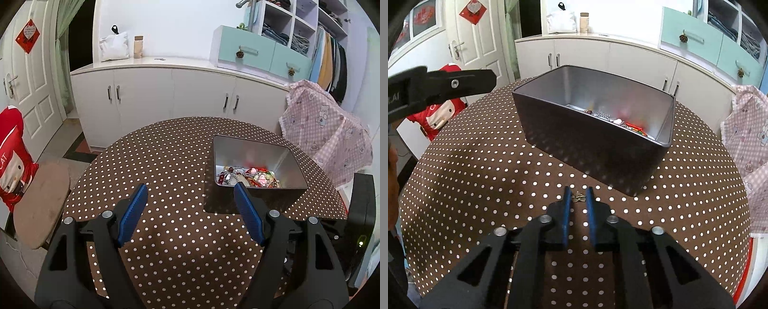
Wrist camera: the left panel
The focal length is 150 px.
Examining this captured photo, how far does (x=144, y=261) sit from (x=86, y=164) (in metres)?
1.232

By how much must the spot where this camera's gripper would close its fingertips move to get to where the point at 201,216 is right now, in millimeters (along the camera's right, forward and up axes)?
(14, 50, -57)

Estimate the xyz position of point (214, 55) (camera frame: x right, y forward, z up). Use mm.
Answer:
(159, 861, 622)

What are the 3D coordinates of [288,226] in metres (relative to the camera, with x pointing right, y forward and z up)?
(0.052, 0.058, -0.043)

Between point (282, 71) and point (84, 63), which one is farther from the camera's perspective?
point (84, 63)

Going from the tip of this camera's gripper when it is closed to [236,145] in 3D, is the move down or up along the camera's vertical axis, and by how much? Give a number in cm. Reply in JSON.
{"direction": "up", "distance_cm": 3.7}

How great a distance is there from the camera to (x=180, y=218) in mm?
175

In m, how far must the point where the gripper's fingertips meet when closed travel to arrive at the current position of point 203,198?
0.084

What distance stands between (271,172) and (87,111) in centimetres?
115.3

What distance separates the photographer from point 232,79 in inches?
29.88

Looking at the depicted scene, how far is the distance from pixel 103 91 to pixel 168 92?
17.32 inches

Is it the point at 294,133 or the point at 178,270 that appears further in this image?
the point at 294,133

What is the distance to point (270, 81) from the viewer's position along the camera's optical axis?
0.777 m

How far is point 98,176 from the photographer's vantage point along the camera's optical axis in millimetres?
204

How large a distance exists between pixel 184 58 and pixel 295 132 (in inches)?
37.89

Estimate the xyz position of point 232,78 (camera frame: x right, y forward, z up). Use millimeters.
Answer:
(236, 755, 391)

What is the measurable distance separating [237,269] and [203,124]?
313 mm

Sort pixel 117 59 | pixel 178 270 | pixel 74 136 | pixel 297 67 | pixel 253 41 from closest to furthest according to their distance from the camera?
pixel 178 270 → pixel 253 41 → pixel 297 67 → pixel 117 59 → pixel 74 136

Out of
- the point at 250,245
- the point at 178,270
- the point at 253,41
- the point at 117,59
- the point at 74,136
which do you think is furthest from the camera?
the point at 74,136

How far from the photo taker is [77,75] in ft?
2.263

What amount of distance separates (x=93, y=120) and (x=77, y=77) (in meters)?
0.367

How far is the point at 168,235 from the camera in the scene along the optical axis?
0.506ft

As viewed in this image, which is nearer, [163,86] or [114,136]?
[163,86]

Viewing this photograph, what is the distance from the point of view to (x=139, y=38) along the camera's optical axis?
0.848m

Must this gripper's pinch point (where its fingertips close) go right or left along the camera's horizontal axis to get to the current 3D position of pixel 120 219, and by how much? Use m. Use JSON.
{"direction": "left", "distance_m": 0.039}

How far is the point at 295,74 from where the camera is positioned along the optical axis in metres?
0.753

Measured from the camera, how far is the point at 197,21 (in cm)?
84.4
